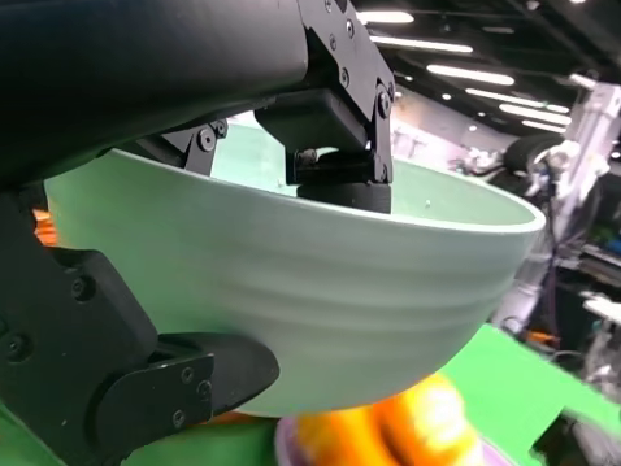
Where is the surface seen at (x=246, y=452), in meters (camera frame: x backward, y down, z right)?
(-0.355, 0.151, -0.044)

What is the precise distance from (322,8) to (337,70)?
1.2 cm

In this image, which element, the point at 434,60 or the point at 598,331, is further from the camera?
the point at 434,60

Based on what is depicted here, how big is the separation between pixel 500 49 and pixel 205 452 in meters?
6.23

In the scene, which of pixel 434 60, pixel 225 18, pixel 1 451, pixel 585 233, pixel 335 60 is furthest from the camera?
pixel 434 60

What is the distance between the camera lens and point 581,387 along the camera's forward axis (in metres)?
0.68

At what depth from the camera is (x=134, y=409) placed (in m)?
0.08

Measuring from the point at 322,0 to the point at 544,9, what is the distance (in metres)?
5.97

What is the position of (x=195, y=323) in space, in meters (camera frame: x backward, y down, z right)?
(-0.107, 0.019, -0.024)

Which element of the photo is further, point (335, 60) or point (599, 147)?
point (599, 147)

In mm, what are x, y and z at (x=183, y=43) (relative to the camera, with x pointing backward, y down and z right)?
(-60, -23, -15)

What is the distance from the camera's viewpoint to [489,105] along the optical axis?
5.83m

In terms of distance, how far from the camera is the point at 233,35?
0.217 feet

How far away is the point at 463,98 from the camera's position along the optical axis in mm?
5910

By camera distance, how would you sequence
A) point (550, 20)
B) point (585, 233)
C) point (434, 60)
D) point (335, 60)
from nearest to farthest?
point (335, 60) → point (585, 233) → point (550, 20) → point (434, 60)

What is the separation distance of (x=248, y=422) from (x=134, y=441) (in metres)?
0.33

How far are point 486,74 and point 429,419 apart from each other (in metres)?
6.10

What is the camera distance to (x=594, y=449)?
0.21 metres

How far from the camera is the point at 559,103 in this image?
5.67 m

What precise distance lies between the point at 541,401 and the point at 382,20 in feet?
19.65

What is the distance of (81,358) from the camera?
71mm

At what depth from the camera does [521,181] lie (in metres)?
1.99

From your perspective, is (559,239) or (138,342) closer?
(138,342)
